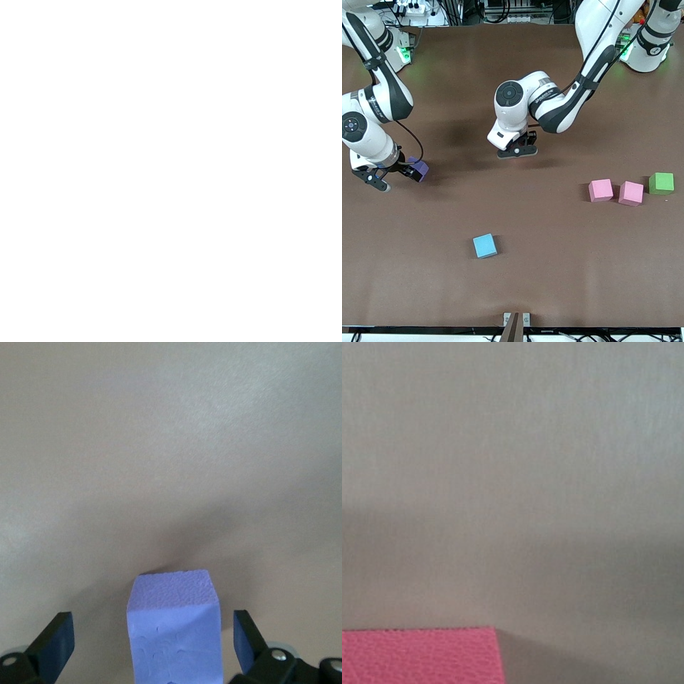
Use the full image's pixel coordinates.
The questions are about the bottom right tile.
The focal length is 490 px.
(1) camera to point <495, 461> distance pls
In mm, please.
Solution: Somewhere near 176 millimeters.
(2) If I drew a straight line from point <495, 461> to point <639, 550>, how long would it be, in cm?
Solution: That's roughly 6.1 centimeters.
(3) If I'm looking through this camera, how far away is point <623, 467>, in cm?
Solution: Estimated at 18.1 centimeters.
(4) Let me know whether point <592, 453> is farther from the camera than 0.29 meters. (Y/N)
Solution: N.
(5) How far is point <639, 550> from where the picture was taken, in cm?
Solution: The depth is 18.4 centimeters.
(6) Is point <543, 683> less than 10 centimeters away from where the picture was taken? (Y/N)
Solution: N.
